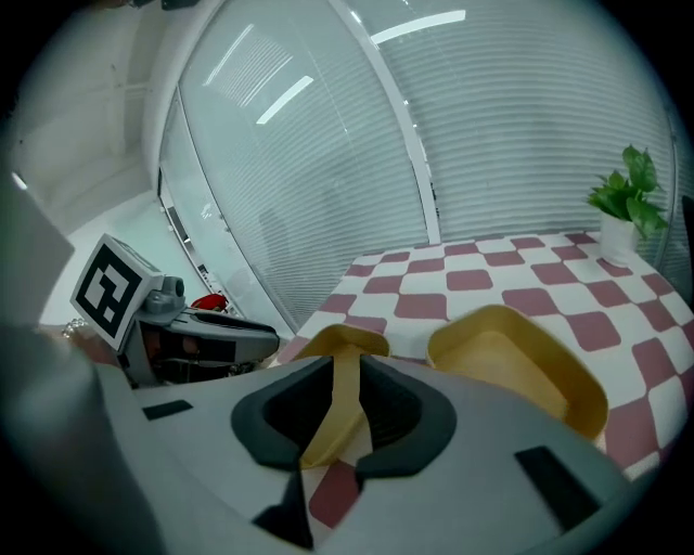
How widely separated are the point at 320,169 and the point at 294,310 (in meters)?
0.882

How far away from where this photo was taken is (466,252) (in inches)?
13.52

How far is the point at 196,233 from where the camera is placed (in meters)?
1.225

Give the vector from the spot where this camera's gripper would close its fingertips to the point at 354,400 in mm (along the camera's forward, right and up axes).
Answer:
(53, 15, -91)

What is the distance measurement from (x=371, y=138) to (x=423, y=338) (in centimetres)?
50.9

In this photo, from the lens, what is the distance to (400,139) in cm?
35.4

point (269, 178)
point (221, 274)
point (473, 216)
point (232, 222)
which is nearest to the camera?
point (473, 216)

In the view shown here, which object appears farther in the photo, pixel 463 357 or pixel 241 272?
pixel 241 272

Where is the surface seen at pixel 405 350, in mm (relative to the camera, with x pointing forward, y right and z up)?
(199, 77, -102)

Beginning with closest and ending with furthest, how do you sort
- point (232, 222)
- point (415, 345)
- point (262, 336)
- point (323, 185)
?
1. point (262, 336)
2. point (415, 345)
3. point (323, 185)
4. point (232, 222)

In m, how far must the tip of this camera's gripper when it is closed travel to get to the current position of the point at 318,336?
0.127

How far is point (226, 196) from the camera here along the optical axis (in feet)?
2.521

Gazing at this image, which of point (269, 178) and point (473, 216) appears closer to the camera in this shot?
point (473, 216)

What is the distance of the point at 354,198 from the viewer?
50.7 centimetres

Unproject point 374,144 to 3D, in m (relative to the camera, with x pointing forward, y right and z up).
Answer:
(0.390, 0.079, 0.368)

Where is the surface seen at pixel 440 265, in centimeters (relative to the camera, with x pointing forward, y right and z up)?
(34.3, 21.4, 2.1)

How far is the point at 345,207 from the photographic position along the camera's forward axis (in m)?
0.537

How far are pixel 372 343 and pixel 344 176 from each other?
492 millimetres

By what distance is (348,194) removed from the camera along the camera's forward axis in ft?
1.665

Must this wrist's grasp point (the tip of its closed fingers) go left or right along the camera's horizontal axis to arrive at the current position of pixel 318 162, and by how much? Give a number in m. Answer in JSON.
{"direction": "left", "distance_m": 0.088}

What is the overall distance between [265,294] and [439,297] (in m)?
1.156

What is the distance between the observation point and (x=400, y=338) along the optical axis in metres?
0.219

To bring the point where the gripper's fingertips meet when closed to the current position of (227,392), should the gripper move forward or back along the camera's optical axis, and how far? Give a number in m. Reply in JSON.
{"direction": "back", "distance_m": 0.059}

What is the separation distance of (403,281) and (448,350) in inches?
7.70

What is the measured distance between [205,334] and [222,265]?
4.982ft

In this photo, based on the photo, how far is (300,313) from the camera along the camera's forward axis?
107.0cm
